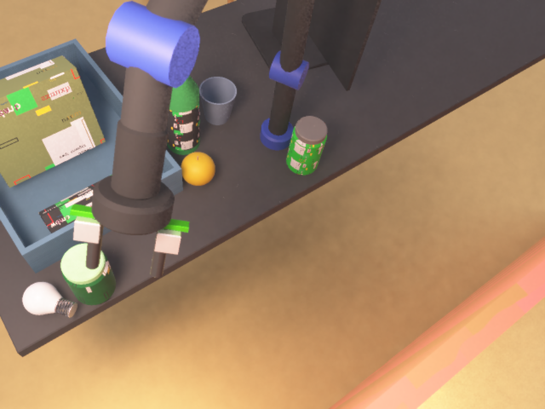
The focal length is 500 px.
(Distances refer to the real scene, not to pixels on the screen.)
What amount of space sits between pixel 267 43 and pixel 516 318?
3.208ft

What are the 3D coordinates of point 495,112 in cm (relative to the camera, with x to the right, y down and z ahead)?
(96.4, -39.6, 214.8)

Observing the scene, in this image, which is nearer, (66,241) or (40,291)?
(40,291)

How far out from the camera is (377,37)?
1.273m

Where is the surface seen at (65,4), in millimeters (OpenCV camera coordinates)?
(-905, -876, 2175)

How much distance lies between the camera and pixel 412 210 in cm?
184.0

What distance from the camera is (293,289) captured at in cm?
162.5

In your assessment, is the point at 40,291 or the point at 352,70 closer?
the point at 40,291

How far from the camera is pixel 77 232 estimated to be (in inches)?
18.66

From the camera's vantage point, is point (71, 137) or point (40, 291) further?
point (71, 137)

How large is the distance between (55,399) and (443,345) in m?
1.330

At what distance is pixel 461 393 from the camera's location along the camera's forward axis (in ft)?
4.979

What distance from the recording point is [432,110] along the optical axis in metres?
1.165

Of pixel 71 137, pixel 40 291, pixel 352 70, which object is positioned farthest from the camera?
pixel 352 70

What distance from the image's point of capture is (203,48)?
3.868ft

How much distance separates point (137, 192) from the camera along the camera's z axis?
17.80 inches

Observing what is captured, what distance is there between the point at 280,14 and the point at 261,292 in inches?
33.79

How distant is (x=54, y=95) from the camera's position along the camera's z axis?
0.867 meters

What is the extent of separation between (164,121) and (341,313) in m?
1.282

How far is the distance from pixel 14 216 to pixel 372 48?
904 mm

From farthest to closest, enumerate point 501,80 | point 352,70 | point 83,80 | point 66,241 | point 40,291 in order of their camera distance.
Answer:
point 501,80, point 83,80, point 352,70, point 66,241, point 40,291

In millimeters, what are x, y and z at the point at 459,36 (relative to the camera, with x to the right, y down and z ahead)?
(496, -446, 1315)

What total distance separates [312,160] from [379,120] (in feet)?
0.806
